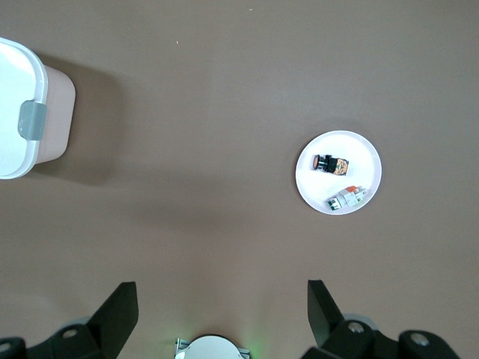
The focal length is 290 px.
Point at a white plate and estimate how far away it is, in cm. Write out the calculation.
Position in the image: (318, 186)
Edge pixels: (296, 172), (381, 172)
Apparent span = 381 - 296 = 85 px
True span ~ 18.6 cm
Distance from the camera = focal length * true span / apparent span = 290 * 18.6 / 85 = 63.5 cm
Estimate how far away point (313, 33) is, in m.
0.599
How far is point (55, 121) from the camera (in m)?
0.560
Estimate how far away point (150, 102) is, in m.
0.632
